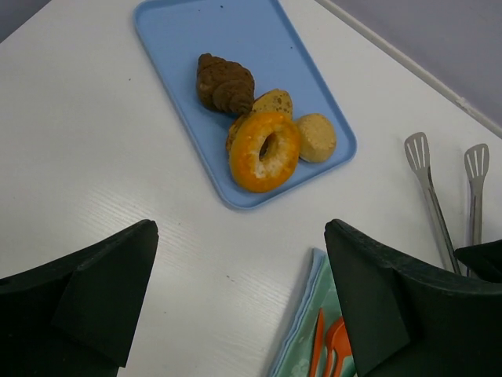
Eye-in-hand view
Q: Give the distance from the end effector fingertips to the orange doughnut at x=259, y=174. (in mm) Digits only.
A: 202
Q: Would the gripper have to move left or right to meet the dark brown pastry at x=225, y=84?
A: left
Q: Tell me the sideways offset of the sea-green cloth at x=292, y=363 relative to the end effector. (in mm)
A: 49 right
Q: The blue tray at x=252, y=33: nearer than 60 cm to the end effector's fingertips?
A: yes
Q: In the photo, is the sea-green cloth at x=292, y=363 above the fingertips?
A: no
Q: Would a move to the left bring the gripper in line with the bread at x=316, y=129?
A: no
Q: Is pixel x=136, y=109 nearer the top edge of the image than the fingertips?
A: yes
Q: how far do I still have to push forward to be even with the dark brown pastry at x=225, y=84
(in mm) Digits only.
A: 230
